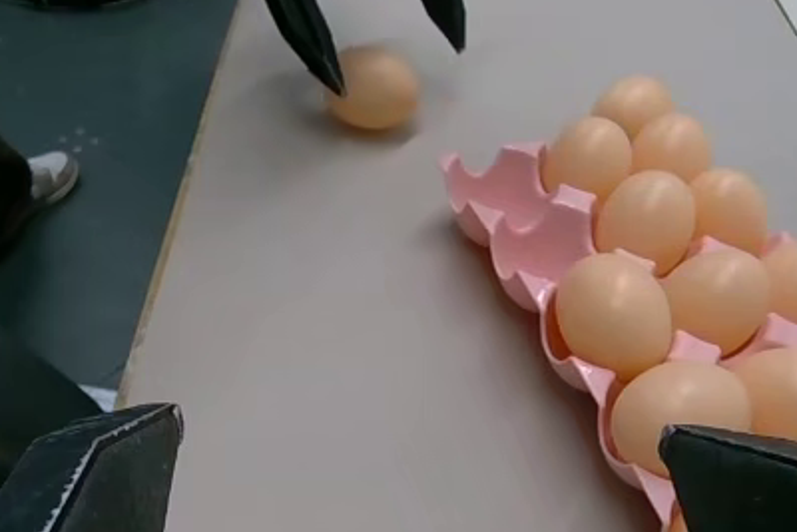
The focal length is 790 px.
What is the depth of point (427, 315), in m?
0.330
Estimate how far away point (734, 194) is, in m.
0.338
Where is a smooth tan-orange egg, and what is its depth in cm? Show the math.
Position in the image: (612, 307)
Edges: (556, 317), (670, 317)
Size in pixels = 670 - 556 = 114 px
Physical size ≈ 4.1 cm
Distance from the camera = focal length · physical size / size in pixels = 790 · 4.1 / 114 = 28.4 cm
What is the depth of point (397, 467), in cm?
28.1
